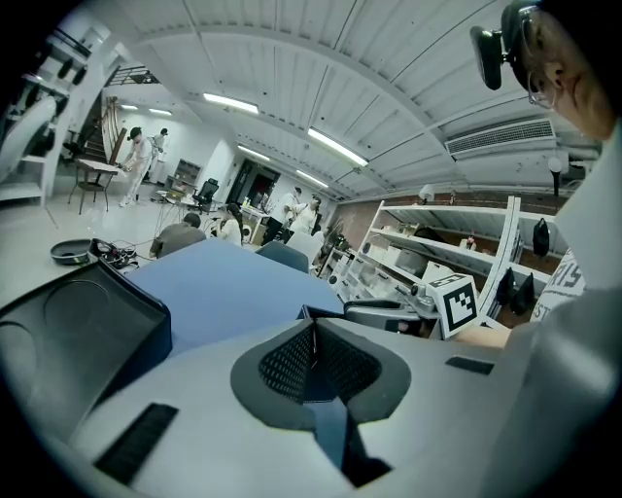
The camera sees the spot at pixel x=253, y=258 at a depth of 0.63m.
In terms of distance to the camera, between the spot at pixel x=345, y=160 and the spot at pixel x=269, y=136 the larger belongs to the spot at pixel x=269, y=136.
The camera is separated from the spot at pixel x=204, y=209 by 3.93m.
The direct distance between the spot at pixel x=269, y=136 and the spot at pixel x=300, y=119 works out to 1.64m.
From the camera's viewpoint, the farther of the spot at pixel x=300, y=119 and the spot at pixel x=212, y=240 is the spot at pixel x=300, y=119.
